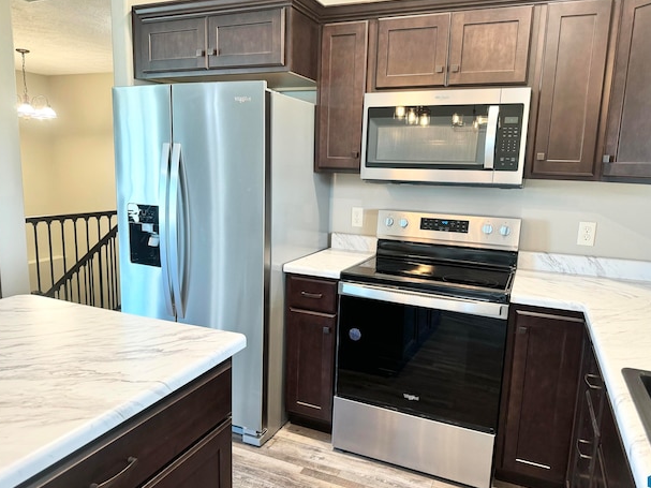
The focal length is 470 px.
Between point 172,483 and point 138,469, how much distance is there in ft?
0.46

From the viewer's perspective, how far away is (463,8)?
2212mm

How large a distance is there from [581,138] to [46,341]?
2197 millimetres

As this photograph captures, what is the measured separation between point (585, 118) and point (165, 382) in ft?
6.67

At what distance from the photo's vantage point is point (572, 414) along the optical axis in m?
1.95

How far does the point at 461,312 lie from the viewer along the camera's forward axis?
2.04m

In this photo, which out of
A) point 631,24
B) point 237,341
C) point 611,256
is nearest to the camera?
point 237,341

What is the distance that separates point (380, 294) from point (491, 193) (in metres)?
0.90

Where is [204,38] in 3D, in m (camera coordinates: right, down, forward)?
(-0.64, -1.09, 2.50)

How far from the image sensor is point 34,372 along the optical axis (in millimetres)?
1057

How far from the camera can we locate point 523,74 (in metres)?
2.16

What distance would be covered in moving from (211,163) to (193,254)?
48 cm

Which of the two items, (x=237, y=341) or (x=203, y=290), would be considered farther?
(x=203, y=290)

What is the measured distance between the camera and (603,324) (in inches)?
63.5

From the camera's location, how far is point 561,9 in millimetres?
2077

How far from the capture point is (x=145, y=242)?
8.34 feet

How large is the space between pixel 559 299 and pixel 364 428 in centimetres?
110

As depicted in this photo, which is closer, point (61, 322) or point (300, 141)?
point (61, 322)

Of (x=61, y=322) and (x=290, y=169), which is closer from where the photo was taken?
(x=61, y=322)

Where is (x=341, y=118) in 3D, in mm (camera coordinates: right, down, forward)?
(87, -674, 2538)

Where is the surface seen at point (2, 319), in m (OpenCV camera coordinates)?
(-0.96, 0.22, 1.40)

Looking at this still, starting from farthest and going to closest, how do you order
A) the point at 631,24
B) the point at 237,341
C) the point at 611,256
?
the point at 611,256
the point at 631,24
the point at 237,341

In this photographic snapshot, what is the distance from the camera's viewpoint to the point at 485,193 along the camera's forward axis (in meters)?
2.56
